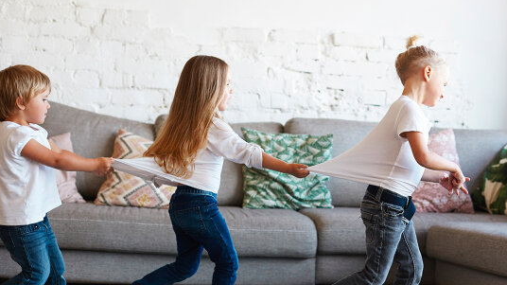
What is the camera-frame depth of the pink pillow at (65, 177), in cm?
347.7
